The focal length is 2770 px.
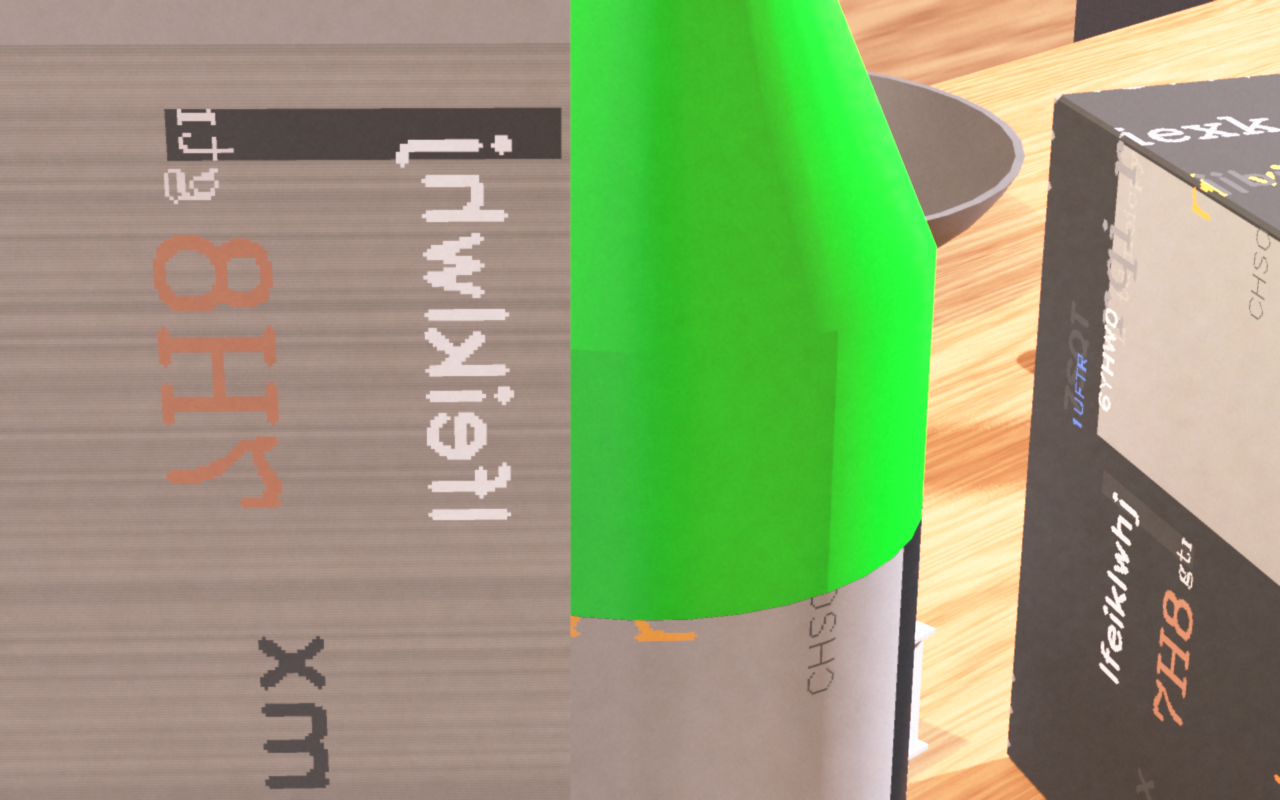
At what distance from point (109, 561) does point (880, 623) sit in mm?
169

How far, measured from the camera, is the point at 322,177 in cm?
19.8

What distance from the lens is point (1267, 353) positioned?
0.481m

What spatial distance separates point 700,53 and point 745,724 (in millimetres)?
86

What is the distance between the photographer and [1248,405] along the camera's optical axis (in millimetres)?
489

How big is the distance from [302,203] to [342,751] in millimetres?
45

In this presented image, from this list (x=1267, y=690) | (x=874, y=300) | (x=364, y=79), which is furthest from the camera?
(x=1267, y=690)

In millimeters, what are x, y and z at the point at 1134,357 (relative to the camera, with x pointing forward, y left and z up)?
(527, -94, 8)

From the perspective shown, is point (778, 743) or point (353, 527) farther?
point (778, 743)

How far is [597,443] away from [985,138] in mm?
589

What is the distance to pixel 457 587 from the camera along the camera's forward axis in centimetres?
21.1

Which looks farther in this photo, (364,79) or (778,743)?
(778,743)

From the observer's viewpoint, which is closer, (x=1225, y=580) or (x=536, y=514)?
(x=536, y=514)

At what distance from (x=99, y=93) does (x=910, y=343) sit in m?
0.172

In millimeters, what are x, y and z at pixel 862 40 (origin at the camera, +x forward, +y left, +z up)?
(1339, -108, 174)

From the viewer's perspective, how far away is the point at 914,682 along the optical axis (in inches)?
23.61

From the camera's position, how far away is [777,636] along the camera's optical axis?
1.142ft

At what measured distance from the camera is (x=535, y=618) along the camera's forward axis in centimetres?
21.3

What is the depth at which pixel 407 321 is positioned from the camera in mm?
202

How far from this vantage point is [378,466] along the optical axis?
20.7 cm

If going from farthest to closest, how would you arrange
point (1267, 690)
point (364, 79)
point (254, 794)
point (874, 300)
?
1. point (1267, 690)
2. point (874, 300)
3. point (254, 794)
4. point (364, 79)

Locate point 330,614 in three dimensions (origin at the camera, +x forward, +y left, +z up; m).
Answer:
(0.212, 0.024, -0.016)

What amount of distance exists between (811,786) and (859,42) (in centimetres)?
100.6
